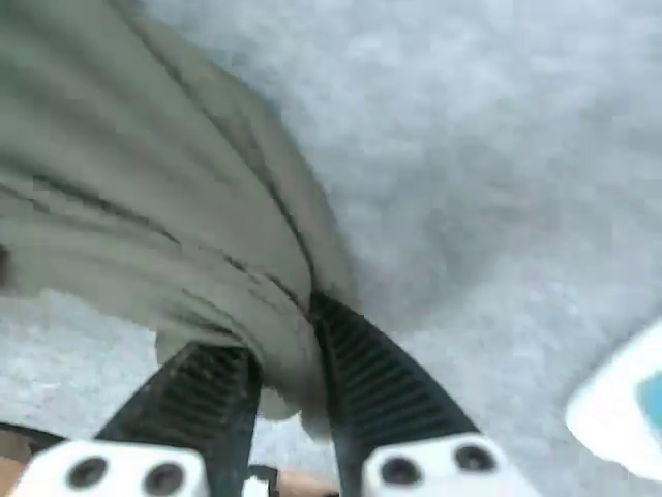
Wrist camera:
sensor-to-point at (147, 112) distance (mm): 112
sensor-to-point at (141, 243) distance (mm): 120
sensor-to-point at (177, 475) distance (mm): 74
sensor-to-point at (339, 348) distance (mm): 111
